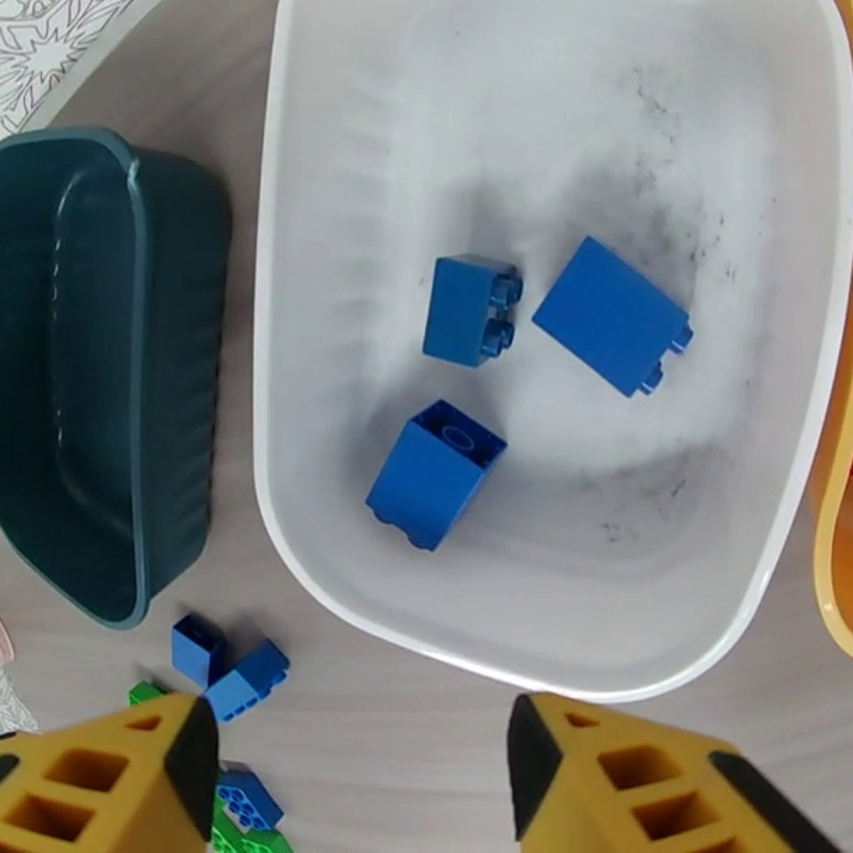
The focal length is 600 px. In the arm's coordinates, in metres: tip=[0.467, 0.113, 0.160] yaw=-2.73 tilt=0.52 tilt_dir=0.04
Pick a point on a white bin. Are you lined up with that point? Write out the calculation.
White bin: at (278, 350)
Going straight down, the gripper lands at: (558, 467)
Error right in the image: about -0.076 m
Error up in the image: about 0.046 m
Image right, in the arm's axes = (cos(yaw), sin(yaw)) = (cos(-2.73), sin(-2.73)) = (-0.916, -0.400)
Image up, in the arm's axes = (-sin(yaw), cos(yaw)) = (0.400, -0.916)
Move = error right * image right + error up * image up = -0.076 * (-0.916, -0.400) + 0.046 * (0.400, -0.916) = (0.088, -0.012) m
Goal = tip + move = (0.467, 0.113) + (0.088, -0.012) = (0.555, 0.101) m
Distance to move = sqrt(0.088^2 + (-0.012)^2) = 0.089 m
Lined up (within 0.02 m)? 0.089 >= 0.02, so no
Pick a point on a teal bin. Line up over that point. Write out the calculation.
Teal bin: at (83, 350)
Going straight down, the gripper lands at: (558, 467)
Error right in the image: about -0.266 m
Error up in the image: about 0.029 m
Image right, in the arm's axes = (cos(yaw), sin(yaw)) = (cos(-2.73), sin(-2.73)) = (-0.916, -0.400)
Image up, in the arm's axes = (-sin(yaw), cos(yaw)) = (0.400, -0.916)
Move = error right * image right + error up * image up = -0.266 * (-0.916, -0.400) + 0.029 * (0.400, -0.916) = (0.255, 0.080) m
Goal = tip + move = (0.467, 0.113) + (0.255, 0.080) = (0.722, 0.193) m
Distance to move = sqrt(0.255^2 + 0.080^2) = 0.267 m
Lined up to begin with (within 0.02 m)? 0.267 >= 0.02, so no
